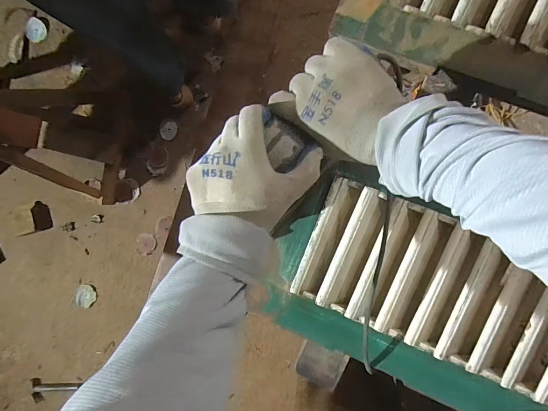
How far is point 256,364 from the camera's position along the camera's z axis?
4.158ft

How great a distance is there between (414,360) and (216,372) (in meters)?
0.306

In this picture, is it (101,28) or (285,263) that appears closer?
(285,263)

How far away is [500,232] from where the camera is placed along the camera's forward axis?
203 millimetres

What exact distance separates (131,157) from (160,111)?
0.217 m

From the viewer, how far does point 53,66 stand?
4.668 feet

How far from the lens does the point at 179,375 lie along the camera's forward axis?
0.746 feet

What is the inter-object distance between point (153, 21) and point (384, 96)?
107.5 centimetres

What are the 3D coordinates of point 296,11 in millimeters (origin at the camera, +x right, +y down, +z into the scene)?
(81, -701, 1170)

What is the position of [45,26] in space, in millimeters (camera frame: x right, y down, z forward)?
(-961, -753, 1362)

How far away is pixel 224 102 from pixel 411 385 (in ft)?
3.659

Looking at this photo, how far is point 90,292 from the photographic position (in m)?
1.372

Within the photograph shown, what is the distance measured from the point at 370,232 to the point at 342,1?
0.319 metres

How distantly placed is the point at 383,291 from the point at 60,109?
1348mm

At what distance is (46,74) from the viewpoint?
139.2cm

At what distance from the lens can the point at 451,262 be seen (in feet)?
1.362

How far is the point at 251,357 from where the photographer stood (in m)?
1.270

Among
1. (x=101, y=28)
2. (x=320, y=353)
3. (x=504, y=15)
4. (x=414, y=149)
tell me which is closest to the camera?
(x=414, y=149)

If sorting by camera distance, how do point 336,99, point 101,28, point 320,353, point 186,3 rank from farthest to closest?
point 186,3 → point 101,28 → point 320,353 → point 336,99

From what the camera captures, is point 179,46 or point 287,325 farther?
point 179,46

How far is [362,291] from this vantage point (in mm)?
440

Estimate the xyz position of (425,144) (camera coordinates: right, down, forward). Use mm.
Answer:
(116, -47, 247)

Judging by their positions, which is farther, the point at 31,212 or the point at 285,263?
the point at 31,212
